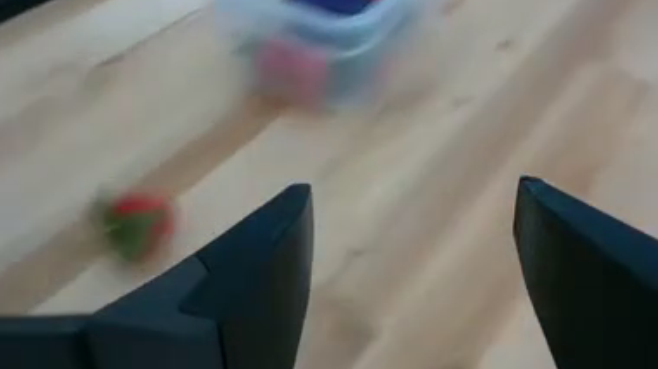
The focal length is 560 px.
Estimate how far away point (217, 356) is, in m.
0.057
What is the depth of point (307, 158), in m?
0.333
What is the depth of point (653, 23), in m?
0.444
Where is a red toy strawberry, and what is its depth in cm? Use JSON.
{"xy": [135, 213], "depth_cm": 27.2}
